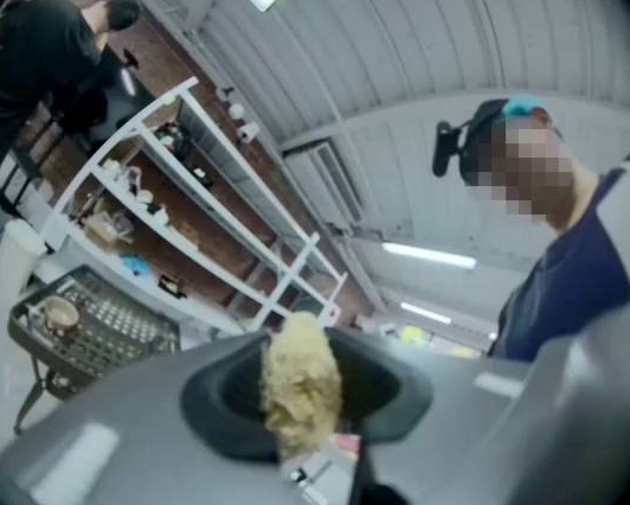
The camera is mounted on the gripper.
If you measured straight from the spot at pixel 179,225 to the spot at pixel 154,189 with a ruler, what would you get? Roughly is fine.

It's about 2 feet.

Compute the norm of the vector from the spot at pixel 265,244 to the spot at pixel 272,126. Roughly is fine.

About 5 feet apart.

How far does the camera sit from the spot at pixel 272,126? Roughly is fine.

Estimated at 6 feet.

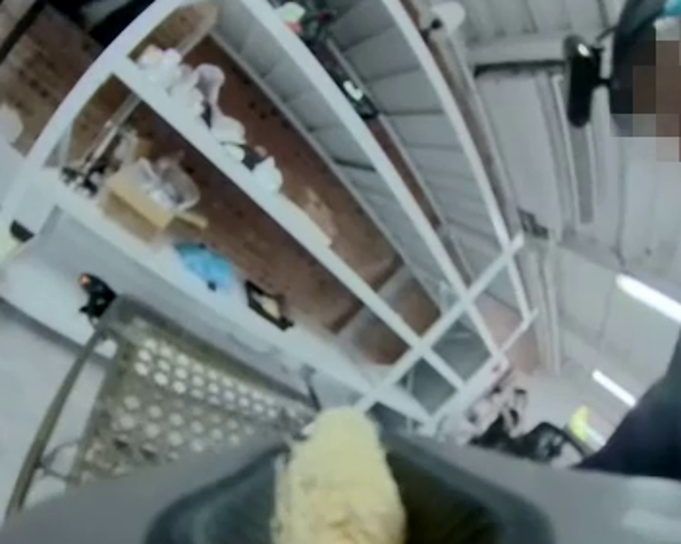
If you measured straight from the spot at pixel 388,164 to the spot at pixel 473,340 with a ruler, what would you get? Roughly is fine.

It's about 6 feet.

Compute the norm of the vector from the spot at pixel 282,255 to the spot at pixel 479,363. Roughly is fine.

About 6 feet apart.

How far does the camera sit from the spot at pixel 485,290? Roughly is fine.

Estimated at 8 feet.

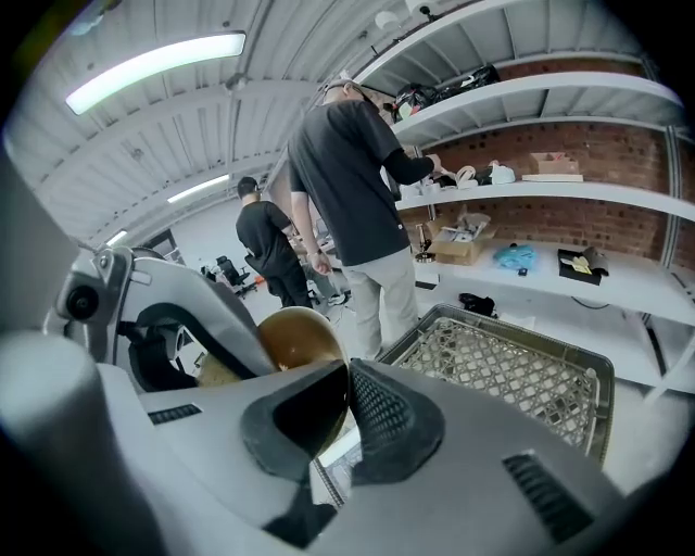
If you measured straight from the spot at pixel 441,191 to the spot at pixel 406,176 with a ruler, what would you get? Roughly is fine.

It's about 1 foot.

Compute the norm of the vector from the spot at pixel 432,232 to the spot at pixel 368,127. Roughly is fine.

About 2 feet apart.

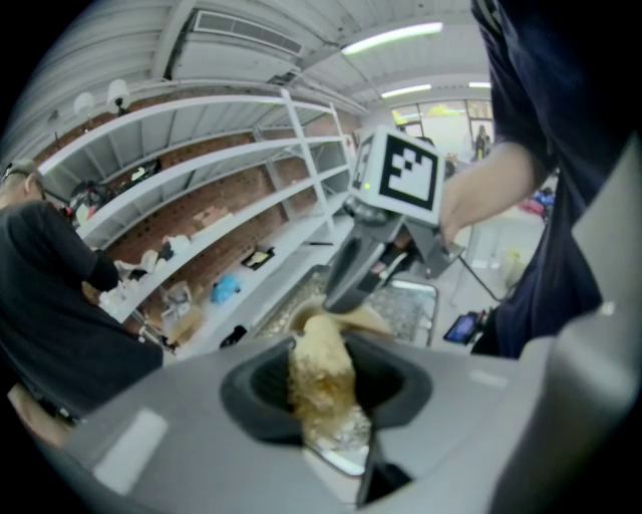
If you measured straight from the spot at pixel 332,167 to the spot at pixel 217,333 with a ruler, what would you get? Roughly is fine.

It's about 8 feet.

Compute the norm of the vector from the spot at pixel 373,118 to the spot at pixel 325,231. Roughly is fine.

About 14 feet apart.

